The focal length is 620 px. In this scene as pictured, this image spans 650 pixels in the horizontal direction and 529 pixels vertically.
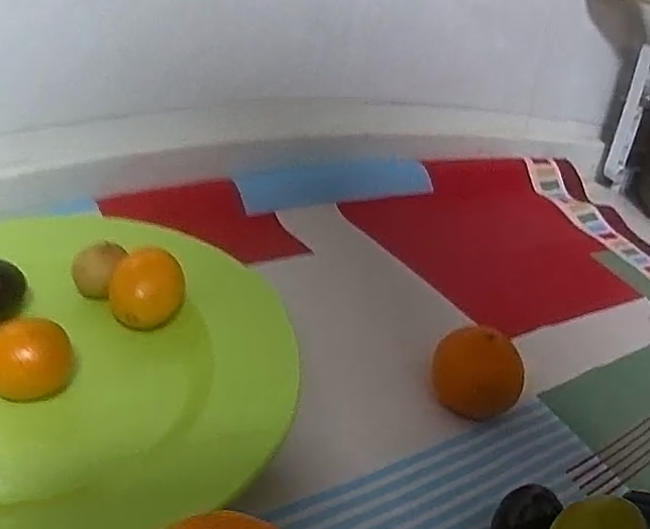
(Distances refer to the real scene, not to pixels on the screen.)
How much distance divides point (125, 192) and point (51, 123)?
0.060m

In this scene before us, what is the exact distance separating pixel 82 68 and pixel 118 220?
0.307ft

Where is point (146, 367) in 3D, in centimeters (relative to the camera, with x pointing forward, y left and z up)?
(23.9, 7.1, -4.0)

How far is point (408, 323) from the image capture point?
1.022 ft

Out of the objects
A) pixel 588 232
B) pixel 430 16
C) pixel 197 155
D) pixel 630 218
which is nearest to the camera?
pixel 197 155

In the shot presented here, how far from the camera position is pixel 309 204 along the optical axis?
15.81 inches

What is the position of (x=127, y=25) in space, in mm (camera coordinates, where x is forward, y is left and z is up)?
(321, 102, 140)

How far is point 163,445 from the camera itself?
0.662ft

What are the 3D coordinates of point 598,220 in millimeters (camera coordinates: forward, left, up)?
(514, -240, 51)

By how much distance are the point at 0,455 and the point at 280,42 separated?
298mm

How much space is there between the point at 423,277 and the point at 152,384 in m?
0.179

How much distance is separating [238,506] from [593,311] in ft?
0.898

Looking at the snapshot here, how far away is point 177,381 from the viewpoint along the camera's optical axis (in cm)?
23.5

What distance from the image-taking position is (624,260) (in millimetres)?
459

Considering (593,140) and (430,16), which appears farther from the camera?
(593,140)

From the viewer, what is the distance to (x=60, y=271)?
28.3cm

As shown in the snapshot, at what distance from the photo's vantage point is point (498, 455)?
0.239 metres

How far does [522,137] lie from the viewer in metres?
0.538

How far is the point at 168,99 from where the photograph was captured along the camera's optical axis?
358 millimetres

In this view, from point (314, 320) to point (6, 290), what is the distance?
0.143 metres

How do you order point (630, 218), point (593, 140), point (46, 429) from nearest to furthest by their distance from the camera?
1. point (46, 429)
2. point (630, 218)
3. point (593, 140)

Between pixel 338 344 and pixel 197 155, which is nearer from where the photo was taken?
pixel 338 344

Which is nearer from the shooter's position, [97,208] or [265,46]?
[97,208]
